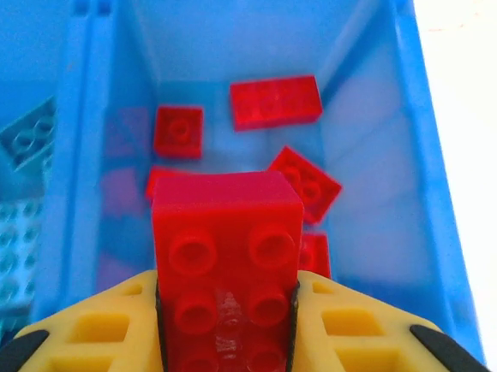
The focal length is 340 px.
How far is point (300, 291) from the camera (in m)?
0.078
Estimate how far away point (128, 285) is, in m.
0.082
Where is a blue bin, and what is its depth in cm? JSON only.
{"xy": [121, 39], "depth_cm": 16.1}
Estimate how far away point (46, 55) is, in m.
0.225
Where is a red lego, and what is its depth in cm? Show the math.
Position in the image: (284, 101)
Edges: (232, 107), (319, 97)
Apparent size = √((319 − 232)² + (107 − 97)²) = 88 px
Actual size ≈ 6.3 cm
Depth = focal length × actual size / apparent size = 340 × 6.3 / 88 = 24.3 cm
